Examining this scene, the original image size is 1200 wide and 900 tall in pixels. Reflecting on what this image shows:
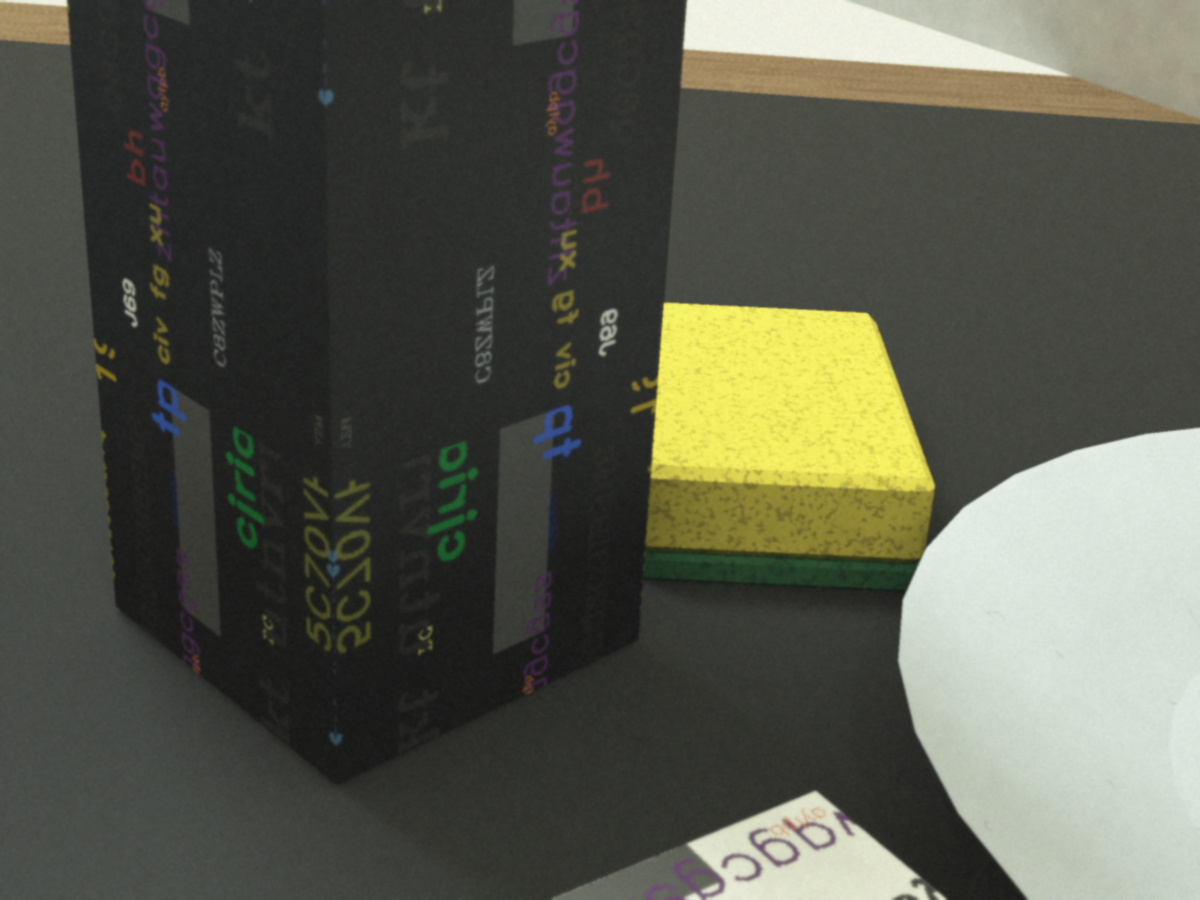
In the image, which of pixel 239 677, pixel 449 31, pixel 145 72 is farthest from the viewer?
pixel 239 677

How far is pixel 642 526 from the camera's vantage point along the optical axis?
309 mm

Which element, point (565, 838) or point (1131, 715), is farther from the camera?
point (1131, 715)

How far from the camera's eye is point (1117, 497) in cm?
34.5

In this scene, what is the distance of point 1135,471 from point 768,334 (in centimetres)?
8.5

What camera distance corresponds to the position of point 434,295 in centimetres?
25.5

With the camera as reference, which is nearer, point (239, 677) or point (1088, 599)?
point (239, 677)

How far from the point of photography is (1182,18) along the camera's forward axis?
426.6 centimetres

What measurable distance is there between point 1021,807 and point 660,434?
0.12 m

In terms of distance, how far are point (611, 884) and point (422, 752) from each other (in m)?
0.08

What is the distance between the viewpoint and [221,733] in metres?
0.29

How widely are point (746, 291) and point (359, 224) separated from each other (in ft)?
0.83

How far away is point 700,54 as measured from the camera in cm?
458.1

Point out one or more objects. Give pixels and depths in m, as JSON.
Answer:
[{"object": "sponge", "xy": [783, 453], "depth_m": 0.339}]

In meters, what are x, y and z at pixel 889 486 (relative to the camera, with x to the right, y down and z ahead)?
(0.055, 0.007, 0.332)

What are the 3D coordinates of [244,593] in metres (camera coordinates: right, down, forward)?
(-0.057, 0.023, 0.283)

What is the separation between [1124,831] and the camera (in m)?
0.27

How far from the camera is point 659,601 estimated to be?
335mm
